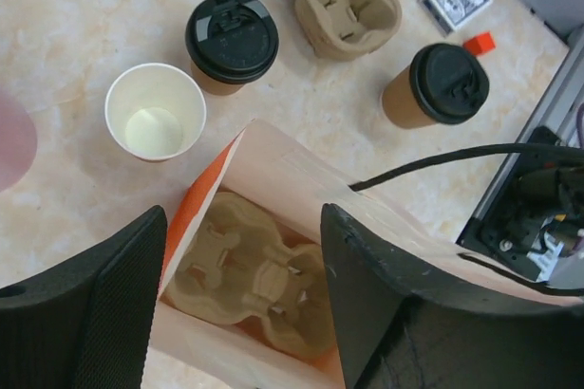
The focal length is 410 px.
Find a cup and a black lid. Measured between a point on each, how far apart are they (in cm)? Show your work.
Cup: pixel (154, 100), depth ≈ 43.3 cm
Black lid: pixel (232, 33), depth ≈ 38.2 cm
Gap across the image ≈ 10.0 cm
Depth gap = 43.3 − 38.2 = 5.1 cm
Distance = √(gap across the image² + depth gap²) = √(10.0² + 5.1²) = 11.2 cm
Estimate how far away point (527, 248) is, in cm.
52.1
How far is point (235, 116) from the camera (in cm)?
47.6
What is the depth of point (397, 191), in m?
0.506
